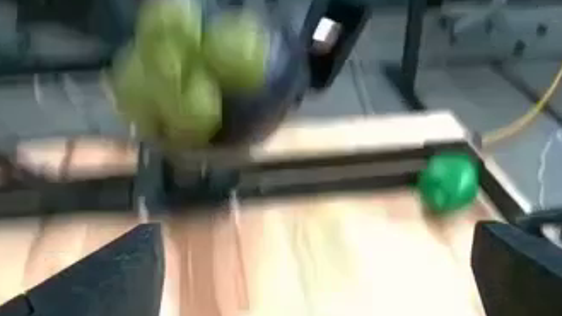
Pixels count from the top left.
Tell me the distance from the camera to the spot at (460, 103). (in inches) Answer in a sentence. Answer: The spot at (460, 103) sits about 108.4 inches away.
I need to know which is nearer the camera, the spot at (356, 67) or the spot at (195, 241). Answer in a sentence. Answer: I'd say the spot at (195, 241).
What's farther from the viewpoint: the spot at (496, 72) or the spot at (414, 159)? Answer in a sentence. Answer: The spot at (496, 72) is the more distant one.
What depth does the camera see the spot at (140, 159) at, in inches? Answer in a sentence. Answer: That's 27.7 inches.
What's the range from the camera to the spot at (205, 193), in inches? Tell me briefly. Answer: Looks like 26.1 inches.
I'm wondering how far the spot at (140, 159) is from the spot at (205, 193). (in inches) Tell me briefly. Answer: Close to 4.2 inches.
